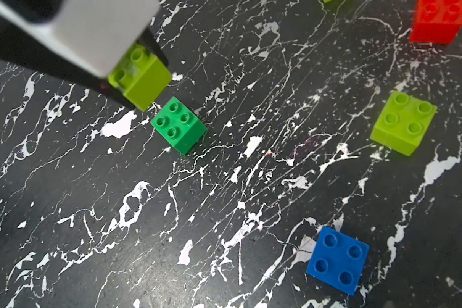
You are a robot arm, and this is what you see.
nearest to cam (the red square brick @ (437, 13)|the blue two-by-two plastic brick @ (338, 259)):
blue two-by-two plastic brick
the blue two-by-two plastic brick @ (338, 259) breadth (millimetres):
32
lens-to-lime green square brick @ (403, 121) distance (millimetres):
180
